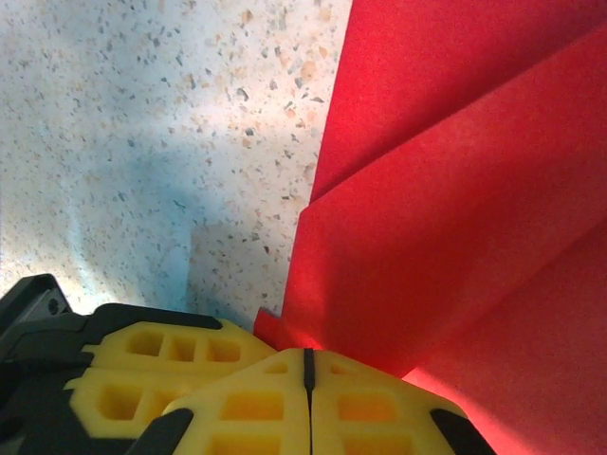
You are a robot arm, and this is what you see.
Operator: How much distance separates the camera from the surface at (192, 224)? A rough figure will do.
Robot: approximately 13 centimeters
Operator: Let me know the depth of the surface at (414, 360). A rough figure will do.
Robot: approximately 9 centimeters
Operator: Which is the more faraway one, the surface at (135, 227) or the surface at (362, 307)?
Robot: the surface at (135, 227)
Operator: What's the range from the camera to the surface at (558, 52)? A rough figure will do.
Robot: approximately 6 centimeters
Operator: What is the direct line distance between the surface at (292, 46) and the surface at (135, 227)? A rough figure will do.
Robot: approximately 11 centimeters
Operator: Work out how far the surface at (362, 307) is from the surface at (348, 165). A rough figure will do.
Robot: approximately 4 centimeters
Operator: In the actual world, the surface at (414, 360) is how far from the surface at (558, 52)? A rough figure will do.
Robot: approximately 7 centimeters
